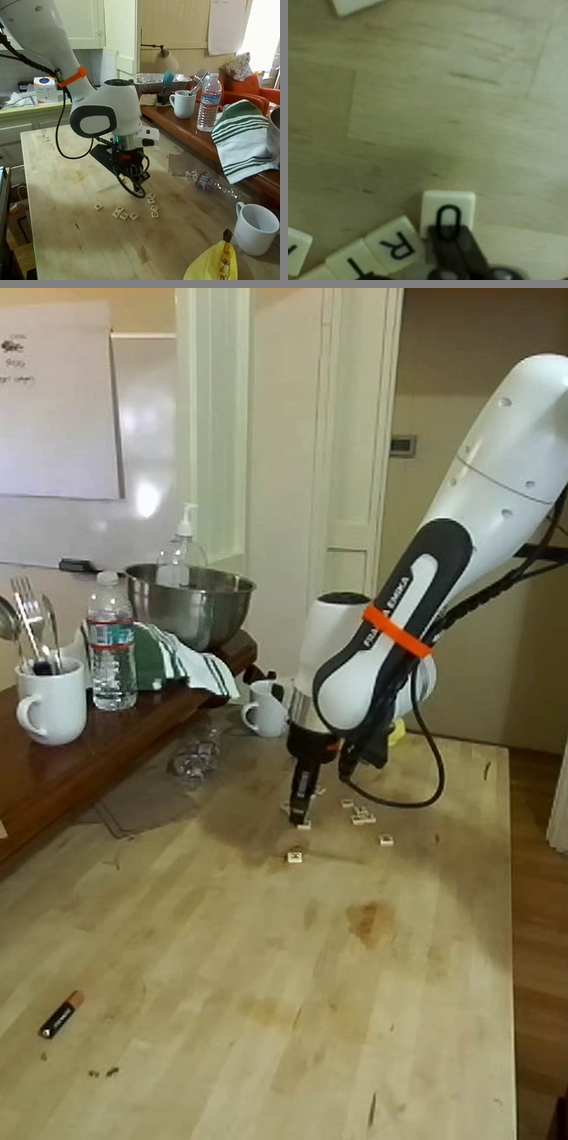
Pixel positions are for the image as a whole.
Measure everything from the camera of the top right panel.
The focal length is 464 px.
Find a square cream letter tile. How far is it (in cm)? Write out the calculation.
Pixel: (448, 211)
Edges: (421, 214), (474, 216)
Apparent size = sqrt((474 - 421)**2 + (216 - 214)**2) = 53 px
Real size ~ 1.9 cm
Distance from the camera = focal length * real size / apparent size = 464 * 1.9 / 53 = 16.6 cm
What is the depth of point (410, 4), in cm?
13.9
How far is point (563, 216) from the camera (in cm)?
16.8
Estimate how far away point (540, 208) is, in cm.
16.7
